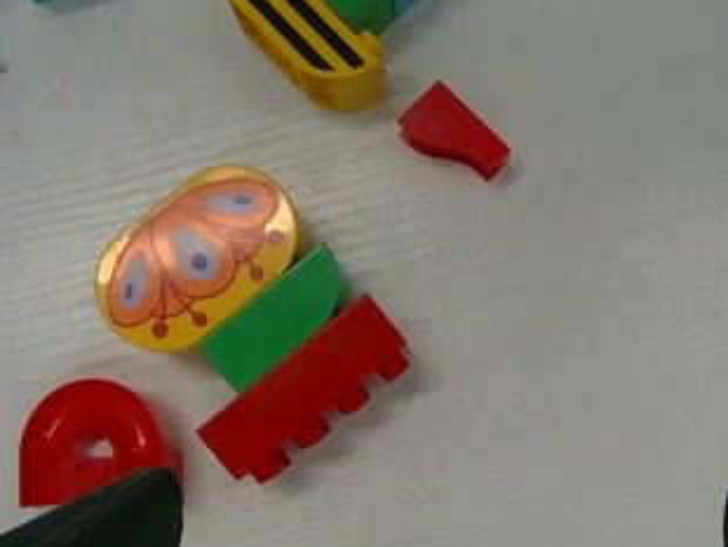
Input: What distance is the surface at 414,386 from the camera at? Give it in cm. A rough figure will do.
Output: 29 centimetres
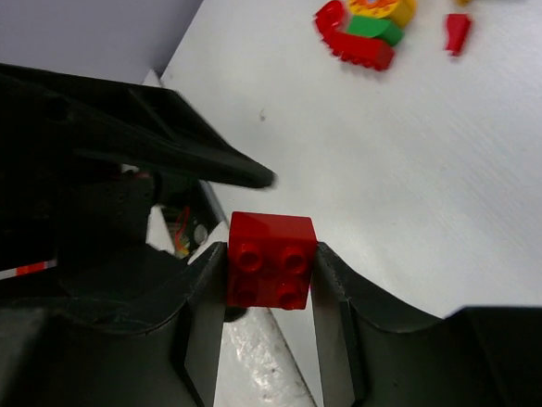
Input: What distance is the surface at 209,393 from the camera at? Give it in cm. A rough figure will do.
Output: 10 centimetres
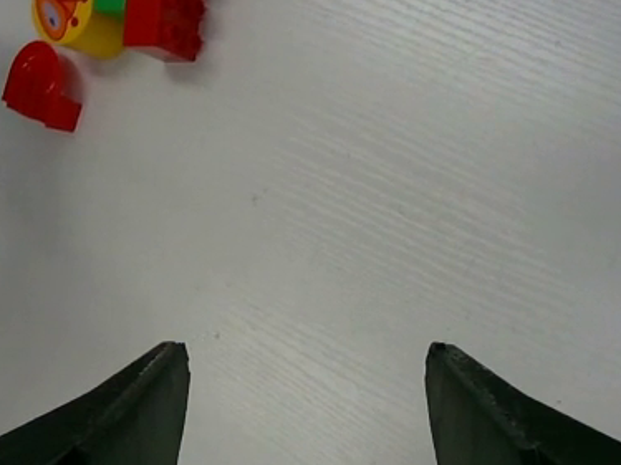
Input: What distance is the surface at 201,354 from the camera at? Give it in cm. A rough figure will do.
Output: 32 centimetres
